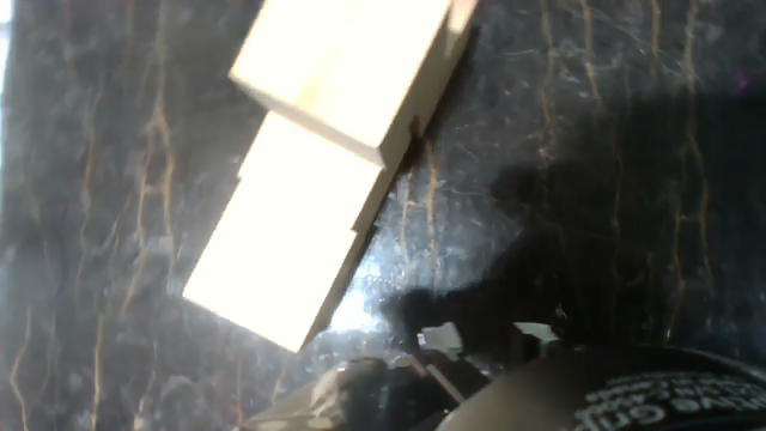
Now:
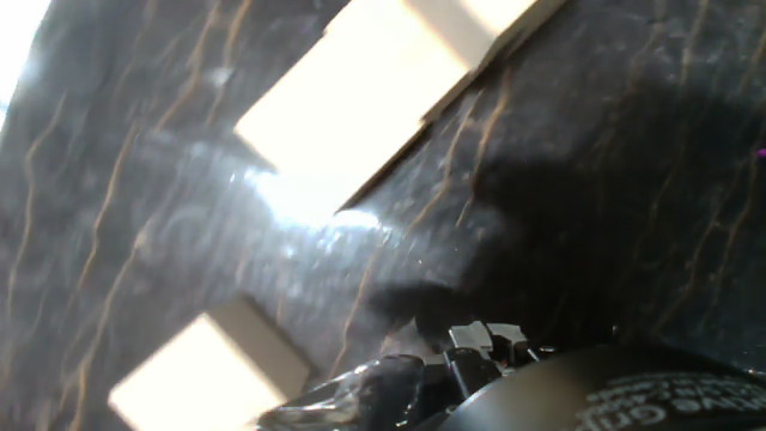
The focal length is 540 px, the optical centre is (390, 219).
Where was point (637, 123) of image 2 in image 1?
[568, 149]
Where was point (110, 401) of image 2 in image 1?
out of view
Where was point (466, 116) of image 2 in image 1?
[405, 199]
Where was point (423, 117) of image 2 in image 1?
[353, 228]
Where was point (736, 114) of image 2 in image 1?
[660, 107]
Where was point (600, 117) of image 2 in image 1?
[530, 156]
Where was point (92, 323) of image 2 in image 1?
out of view
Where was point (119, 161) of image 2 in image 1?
[98, 353]
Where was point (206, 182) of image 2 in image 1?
[183, 345]
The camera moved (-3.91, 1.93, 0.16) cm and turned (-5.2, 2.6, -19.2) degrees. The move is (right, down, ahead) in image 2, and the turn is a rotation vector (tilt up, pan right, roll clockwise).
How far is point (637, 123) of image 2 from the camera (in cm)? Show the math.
Match in image 1: (568, 149)
Lens distortion: small
With the camera's turn undone = (568, 149) rotated by (5.2, -2.6, 19.2) degrees = (564, 159)
Disparity in x = 564 - 637 = -73 px
Pixels from centre = 564 - 390 = 174 px
Depth = (focal length · move right - pixels from centre · move ahead) / disparity = (540 · (-3.91) - 174 · 0.16) / (-73) = (-2111.4 - 27.84) / (-73) = -2139.24 / (-73) = 29.3 cm
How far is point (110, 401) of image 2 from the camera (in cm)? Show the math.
Match in image 1: out of view, so can't triangulate
Depth by eye ≈ 30.0 cm
